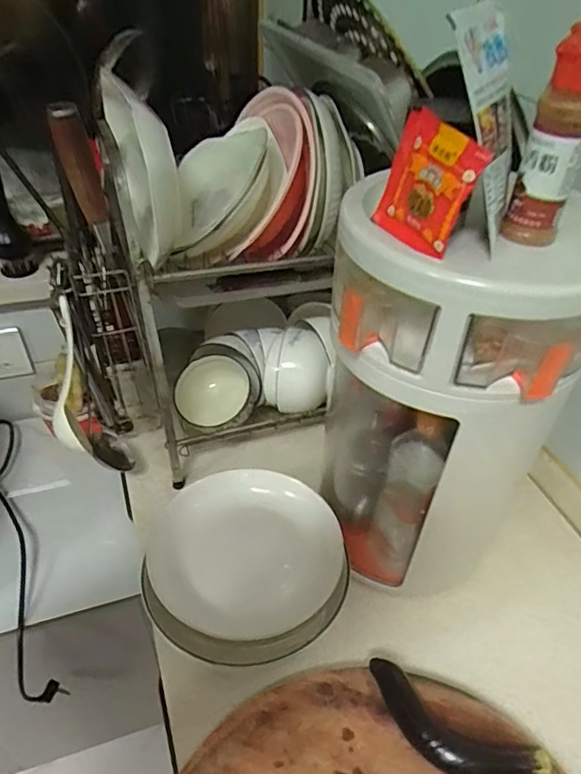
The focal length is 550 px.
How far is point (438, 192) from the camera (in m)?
0.369
